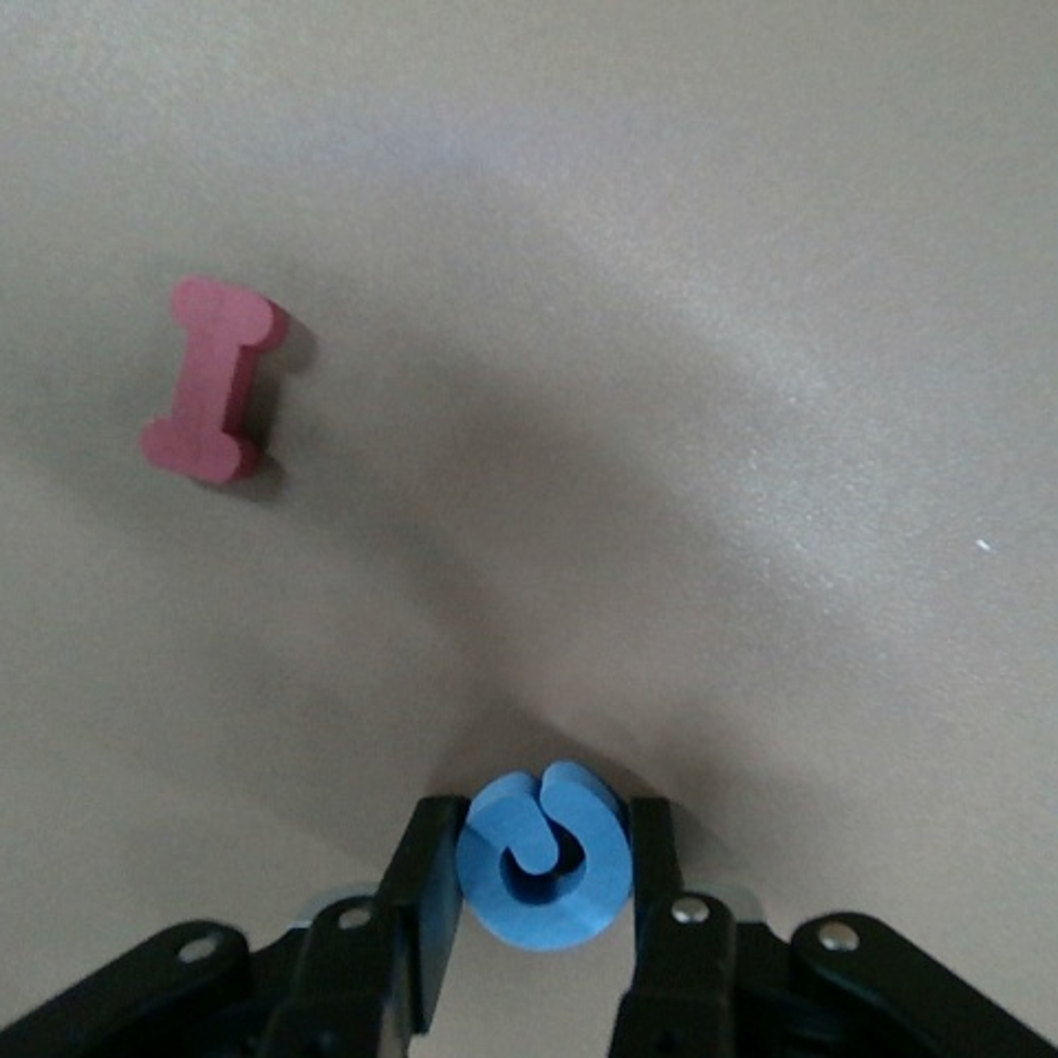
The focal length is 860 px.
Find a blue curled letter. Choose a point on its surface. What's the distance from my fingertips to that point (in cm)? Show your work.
Where the fingertips would meet: at (544, 843), depth ≈ 16.4 cm
Blue curled letter: at (543, 847), depth ≈ 14.3 cm
Forward = object depth - fingertip depth = 14.3 - 16.4 = -2.1 cm
Right of the fingertips ≈ 0.1 cm
Down from the fingertips ≈ -0.7 cm
Total distance = sqrt(forward^2 + right^2 + down^2) = sqrt((-2.1)^2 + 0.1^2 + (-0.7)^2) = 2.2 cm
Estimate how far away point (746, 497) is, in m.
0.144
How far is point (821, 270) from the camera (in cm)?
14.0
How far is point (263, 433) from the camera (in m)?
0.142
